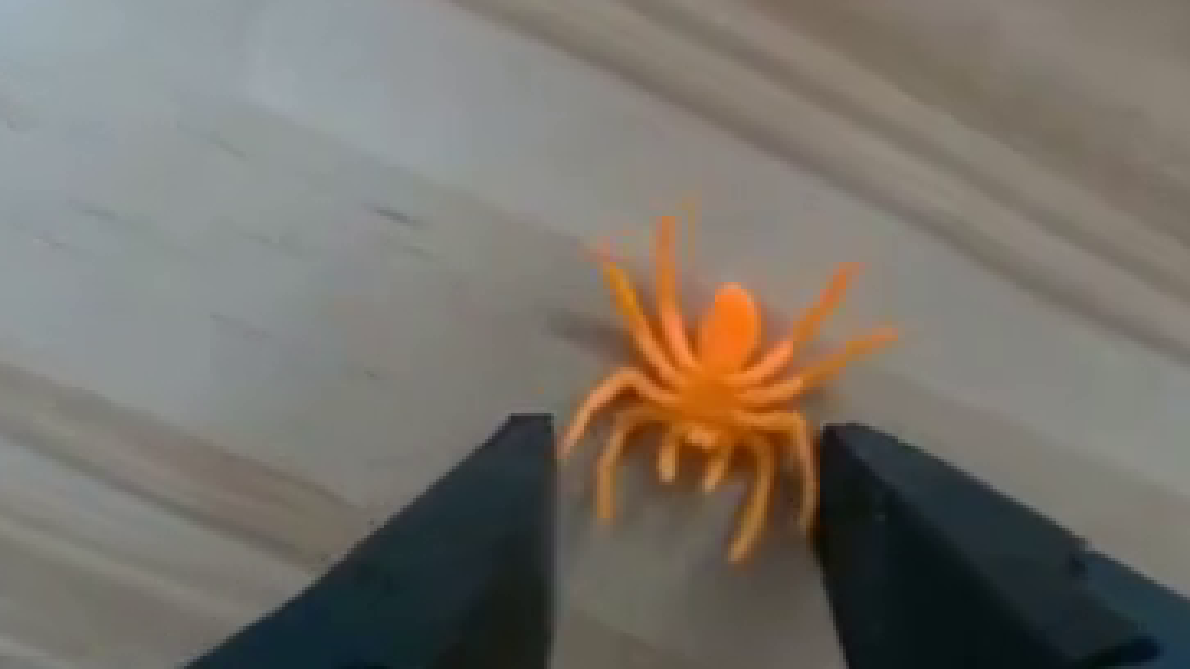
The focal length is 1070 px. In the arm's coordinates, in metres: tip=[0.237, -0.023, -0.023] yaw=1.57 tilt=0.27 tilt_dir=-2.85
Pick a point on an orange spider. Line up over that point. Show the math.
Orange spider: pixel (706, 382)
Spot straight below the gripper: (709, 462)
Gap right in the picture ≈ -0.001 m
Gap up in the picture ≈ 0.010 m
Picture right, in the arm's axes = (cos(yaw), sin(yaw)) = (cos(1.57), sin(1.57)) = (0.001, 1.000)
Picture up, in the arm's axes = (-sin(yaw), cos(yaw)) = (-1.000, 0.001)
Move = gap right · picture right + gap up · picture up = -0.001 · (0.001, 1.000) + 0.010 · (-1.000, 0.001) = (-0.010, -0.001) m
New position = tip + move = (0.237, -0.023) + (-0.010, -0.001) = (0.227, -0.024) m
Distance to move = √((-0.010)² + (-0.001)²) = 0.010 m
Lined up before the move (within 0.02 m)? 0.010 < 0.02, so yes
